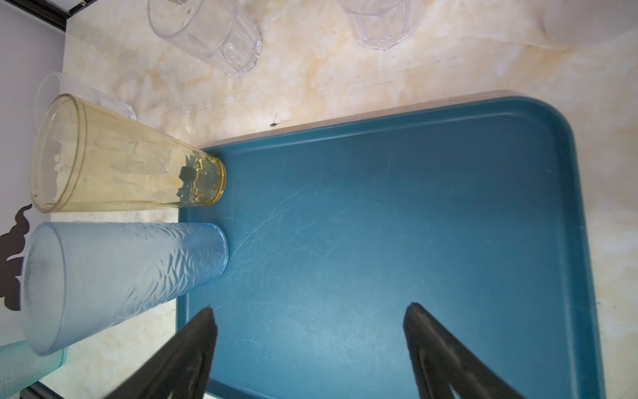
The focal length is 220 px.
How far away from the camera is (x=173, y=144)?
224mm

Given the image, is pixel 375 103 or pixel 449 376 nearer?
pixel 449 376

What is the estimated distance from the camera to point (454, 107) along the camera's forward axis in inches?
7.33

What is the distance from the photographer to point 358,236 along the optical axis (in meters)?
0.214

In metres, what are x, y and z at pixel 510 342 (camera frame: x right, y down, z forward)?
(0.149, 0.104, 0.167)

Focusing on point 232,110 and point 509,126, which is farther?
point 232,110

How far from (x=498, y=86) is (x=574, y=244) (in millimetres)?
121

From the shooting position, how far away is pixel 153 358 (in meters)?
0.069

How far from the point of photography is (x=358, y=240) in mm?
214

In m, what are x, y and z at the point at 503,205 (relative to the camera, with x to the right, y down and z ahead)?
(0.149, 0.009, 0.173)

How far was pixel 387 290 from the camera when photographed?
20.1cm

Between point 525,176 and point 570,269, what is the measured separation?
0.215 feet

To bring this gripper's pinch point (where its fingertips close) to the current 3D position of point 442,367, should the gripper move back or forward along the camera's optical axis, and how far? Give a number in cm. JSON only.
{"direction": "back", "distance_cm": 1.9}

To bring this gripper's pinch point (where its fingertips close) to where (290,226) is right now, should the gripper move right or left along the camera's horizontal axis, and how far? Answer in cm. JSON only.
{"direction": "left", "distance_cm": 2.3}

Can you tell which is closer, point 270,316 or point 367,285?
point 367,285

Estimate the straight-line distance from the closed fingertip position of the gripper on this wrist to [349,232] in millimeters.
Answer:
128

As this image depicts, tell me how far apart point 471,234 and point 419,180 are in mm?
56

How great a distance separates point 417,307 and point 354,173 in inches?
5.54

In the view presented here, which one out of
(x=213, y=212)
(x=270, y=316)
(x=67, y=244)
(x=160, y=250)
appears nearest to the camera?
(x=67, y=244)

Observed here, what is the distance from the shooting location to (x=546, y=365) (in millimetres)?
158

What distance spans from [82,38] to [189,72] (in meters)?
0.357

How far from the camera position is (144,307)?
19.1cm

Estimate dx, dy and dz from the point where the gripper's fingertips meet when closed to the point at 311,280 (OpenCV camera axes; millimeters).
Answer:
(0, 32, 134)

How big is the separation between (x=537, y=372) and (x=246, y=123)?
339 millimetres

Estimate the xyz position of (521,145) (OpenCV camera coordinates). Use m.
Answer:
(0.162, -0.034, 0.171)

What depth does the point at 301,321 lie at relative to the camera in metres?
0.230

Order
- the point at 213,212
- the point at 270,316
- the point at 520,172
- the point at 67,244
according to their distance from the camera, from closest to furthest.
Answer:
the point at 67,244 → the point at 520,172 → the point at 270,316 → the point at 213,212
